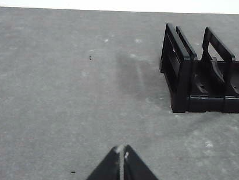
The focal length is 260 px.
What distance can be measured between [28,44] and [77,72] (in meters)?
0.142

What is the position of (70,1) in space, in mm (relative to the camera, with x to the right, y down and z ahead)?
(-128, -230, 694)

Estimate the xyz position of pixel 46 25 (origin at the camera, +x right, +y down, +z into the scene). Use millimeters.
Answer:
(-162, -143, 588)

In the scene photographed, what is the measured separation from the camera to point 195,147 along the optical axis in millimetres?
290

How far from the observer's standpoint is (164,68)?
420 millimetres

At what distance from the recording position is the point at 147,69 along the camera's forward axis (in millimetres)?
436

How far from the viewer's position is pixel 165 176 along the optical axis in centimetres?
25.5

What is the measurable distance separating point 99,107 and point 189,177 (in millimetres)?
143

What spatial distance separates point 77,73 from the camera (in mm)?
414

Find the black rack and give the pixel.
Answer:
[221, 76]

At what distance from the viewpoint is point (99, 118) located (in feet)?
1.068

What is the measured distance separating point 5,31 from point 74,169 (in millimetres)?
402

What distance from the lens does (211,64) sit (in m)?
0.392

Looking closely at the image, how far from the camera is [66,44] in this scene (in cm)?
50.9

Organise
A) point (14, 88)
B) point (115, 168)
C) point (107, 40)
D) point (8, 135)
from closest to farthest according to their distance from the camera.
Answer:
1. point (115, 168)
2. point (8, 135)
3. point (14, 88)
4. point (107, 40)

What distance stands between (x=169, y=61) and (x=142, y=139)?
14.9 cm

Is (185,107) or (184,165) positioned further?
(185,107)

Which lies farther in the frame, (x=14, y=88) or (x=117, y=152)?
(x=14, y=88)
